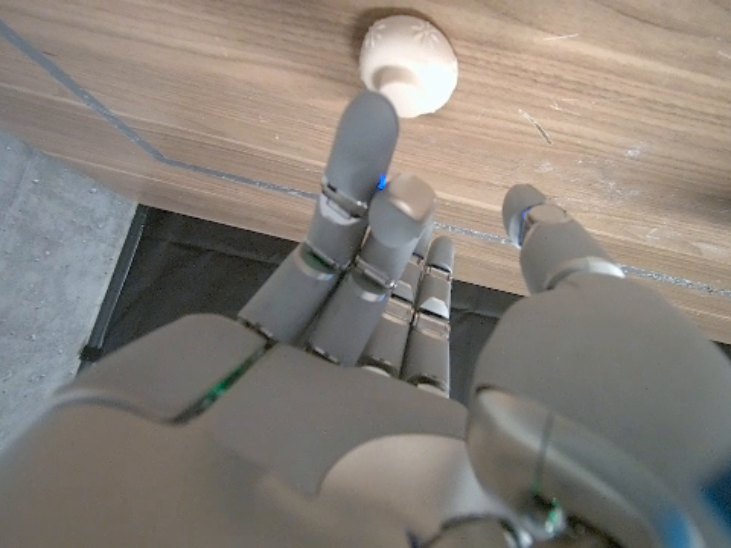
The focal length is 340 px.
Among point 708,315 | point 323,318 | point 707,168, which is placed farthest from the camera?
point 708,315

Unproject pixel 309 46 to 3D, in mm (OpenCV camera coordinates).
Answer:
(-29, -117, 198)

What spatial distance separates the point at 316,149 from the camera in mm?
308

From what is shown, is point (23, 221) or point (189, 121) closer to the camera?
point (189, 121)

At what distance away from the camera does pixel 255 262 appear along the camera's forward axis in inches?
26.21

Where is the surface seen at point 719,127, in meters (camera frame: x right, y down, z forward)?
(0.186, -0.072, 0.160)

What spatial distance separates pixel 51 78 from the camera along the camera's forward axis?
319 millimetres

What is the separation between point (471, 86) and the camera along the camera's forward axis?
0.187m

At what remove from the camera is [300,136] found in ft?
0.960

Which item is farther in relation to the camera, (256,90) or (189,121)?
(189,121)

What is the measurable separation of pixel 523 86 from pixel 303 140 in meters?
0.182

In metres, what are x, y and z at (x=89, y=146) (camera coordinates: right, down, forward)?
(-0.328, -0.141, 0.460)

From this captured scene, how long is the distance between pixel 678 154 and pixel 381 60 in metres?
0.183

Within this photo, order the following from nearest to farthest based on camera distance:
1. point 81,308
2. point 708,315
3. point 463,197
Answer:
point 463,197
point 708,315
point 81,308

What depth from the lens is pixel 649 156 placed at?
0.194 metres

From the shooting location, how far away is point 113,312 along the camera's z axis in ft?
2.266

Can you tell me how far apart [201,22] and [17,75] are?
0.775 feet

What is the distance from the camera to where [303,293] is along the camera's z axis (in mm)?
104

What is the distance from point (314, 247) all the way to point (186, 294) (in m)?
0.646

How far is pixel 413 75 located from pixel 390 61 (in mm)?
12

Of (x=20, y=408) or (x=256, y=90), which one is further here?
(x=20, y=408)

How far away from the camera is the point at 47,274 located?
0.592m

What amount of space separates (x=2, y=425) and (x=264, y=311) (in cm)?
72.8
